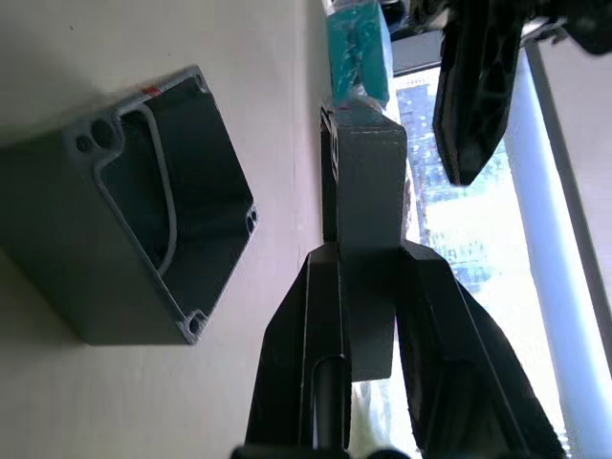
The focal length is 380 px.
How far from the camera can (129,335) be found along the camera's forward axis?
118 millimetres

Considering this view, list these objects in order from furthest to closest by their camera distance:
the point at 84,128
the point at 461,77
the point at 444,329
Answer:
the point at 461,77
the point at 84,128
the point at 444,329

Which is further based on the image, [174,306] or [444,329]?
[174,306]

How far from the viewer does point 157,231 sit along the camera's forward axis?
16.4 centimetres

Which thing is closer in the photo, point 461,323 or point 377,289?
point 461,323

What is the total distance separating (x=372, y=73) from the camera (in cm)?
48.9

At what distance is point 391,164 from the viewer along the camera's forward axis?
82 mm

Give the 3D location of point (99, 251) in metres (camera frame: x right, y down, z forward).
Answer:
(-0.055, 0.007, 0.100)

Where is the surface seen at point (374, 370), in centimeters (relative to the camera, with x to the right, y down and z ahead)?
(1.8, 3.8, 9.8)

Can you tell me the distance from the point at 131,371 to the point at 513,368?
132 mm

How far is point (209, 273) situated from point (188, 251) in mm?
25

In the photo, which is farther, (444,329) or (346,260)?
(346,260)

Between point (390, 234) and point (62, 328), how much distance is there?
106mm

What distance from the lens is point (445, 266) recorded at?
0.260 feet

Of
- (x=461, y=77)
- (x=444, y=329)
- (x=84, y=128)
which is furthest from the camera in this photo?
(x=461, y=77)

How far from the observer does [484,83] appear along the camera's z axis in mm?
148

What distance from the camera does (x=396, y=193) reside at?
0.277ft

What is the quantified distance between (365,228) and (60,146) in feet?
0.23

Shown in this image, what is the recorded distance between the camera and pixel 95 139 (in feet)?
0.30

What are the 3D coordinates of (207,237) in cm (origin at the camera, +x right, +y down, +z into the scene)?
(-4.6, 0.5, 17.4)

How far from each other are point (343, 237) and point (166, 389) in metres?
0.12

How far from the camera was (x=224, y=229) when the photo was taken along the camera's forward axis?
0.571ft

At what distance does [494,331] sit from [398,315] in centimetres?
2.4
